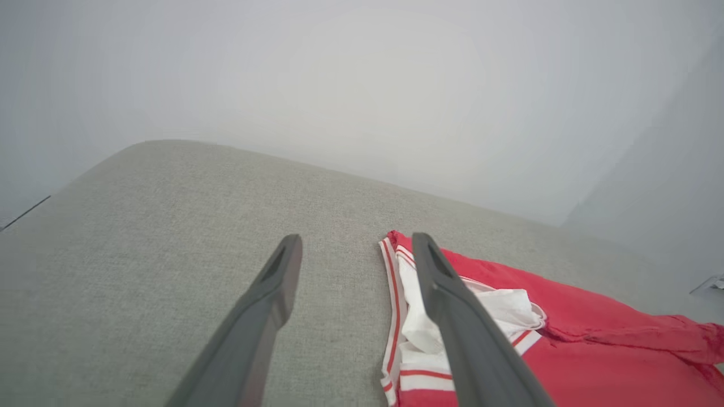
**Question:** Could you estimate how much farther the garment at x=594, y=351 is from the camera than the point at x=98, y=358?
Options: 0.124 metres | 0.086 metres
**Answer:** 0.086 metres

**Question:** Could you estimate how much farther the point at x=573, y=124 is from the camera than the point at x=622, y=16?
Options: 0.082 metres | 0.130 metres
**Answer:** 0.130 metres

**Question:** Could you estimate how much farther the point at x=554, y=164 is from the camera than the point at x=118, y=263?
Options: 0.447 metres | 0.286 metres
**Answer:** 0.447 metres

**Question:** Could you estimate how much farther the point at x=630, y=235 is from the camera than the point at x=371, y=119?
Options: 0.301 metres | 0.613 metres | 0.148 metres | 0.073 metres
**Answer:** 0.301 metres

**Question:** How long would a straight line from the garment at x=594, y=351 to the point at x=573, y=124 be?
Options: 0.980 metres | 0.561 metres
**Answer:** 0.561 metres

